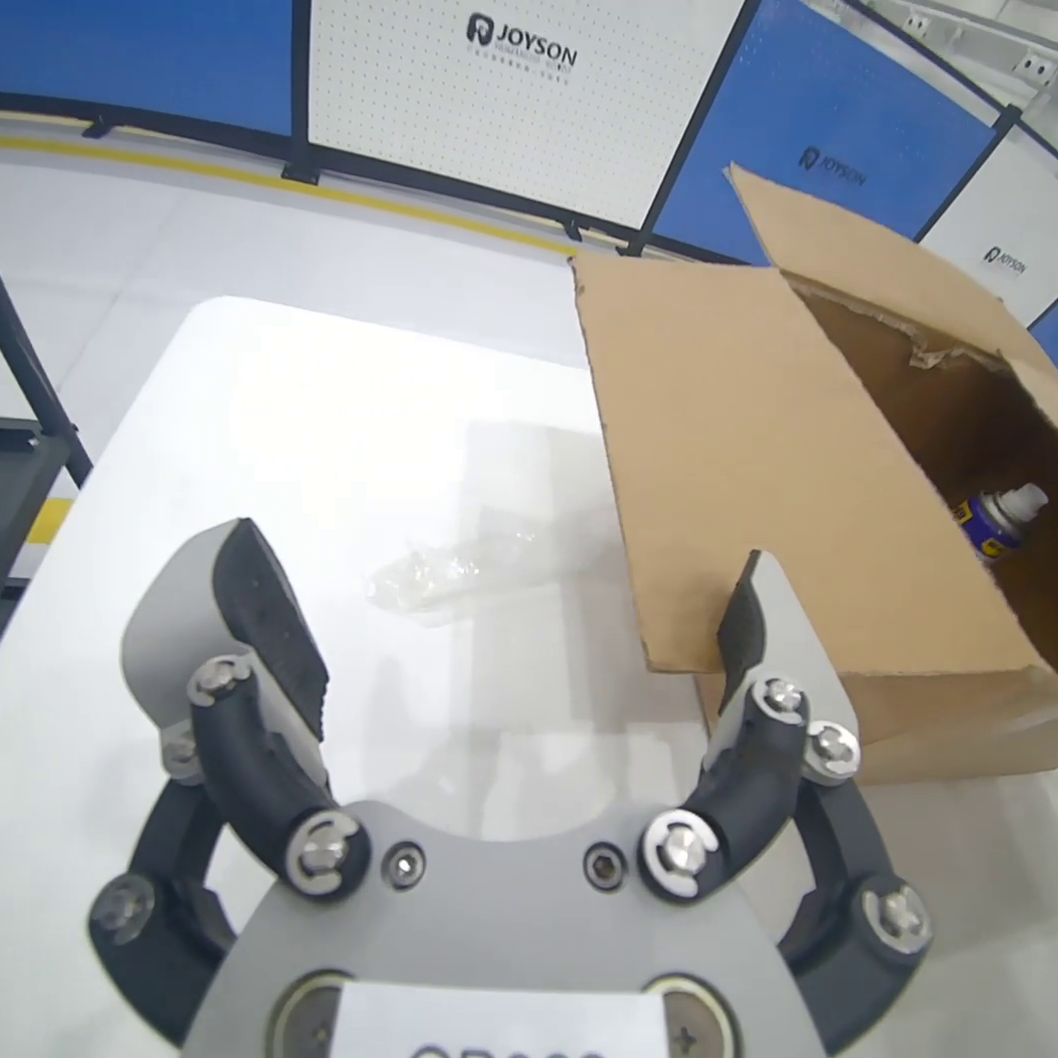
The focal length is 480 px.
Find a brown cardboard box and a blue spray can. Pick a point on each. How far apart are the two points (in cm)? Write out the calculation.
Brown cardboard box: at (813, 409), depth ≈ 18.5 cm
Blue spray can: at (996, 519), depth ≈ 29.8 cm
Gap in the image plane ≈ 21.0 cm
Depth gap = 29.8 - 18.5 = 11.3 cm
Straight-line distance = sqrt(gap in the image plane^2 + depth gap^2) = sqrt(21.0^2 + 11.3^2) = 23.8 cm
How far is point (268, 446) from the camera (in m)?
0.297
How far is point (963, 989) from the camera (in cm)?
21.0
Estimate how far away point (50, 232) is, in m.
1.261
